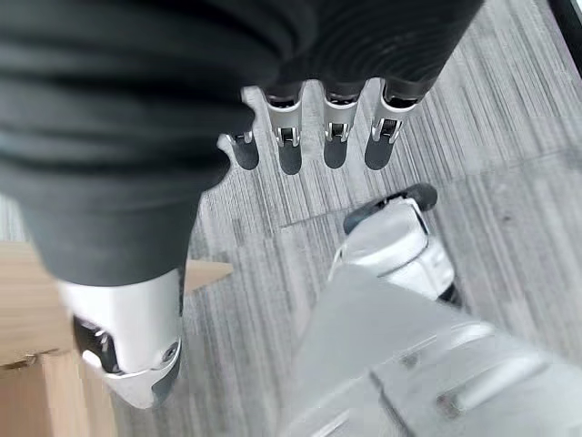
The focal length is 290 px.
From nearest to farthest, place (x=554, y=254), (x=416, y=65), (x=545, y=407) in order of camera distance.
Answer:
1. (x=416, y=65)
2. (x=545, y=407)
3. (x=554, y=254)

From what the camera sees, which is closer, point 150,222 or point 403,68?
point 150,222

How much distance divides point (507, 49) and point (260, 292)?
2.334 feet

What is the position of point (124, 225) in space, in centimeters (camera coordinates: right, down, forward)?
(-3.3, -0.1, 6.2)

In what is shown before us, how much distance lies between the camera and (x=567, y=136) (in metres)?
0.532

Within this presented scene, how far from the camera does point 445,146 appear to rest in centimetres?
58.1

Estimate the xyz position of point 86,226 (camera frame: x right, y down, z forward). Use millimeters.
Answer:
(-41, -1, 61)

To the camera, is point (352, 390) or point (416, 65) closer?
point (416, 65)

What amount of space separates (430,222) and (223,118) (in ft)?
1.967

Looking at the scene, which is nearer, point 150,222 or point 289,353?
point 150,222

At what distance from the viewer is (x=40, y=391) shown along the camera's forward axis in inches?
26.76

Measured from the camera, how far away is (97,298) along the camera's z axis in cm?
7.3

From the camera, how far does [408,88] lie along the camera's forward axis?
0.108 meters

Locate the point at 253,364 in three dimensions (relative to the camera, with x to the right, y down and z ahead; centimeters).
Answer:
(-5.4, 29.5, 63.6)

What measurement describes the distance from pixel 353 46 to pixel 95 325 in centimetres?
9.7

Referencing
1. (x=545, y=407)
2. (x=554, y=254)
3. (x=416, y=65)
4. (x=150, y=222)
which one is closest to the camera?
(x=150, y=222)

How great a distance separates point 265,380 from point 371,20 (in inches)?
26.54

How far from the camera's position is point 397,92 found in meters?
0.115

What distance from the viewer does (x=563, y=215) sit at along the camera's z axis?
0.525m

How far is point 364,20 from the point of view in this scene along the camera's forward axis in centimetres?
6.6

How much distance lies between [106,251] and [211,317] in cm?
64.2

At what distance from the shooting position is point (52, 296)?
32.9 cm

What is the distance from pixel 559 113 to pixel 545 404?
0.648 m
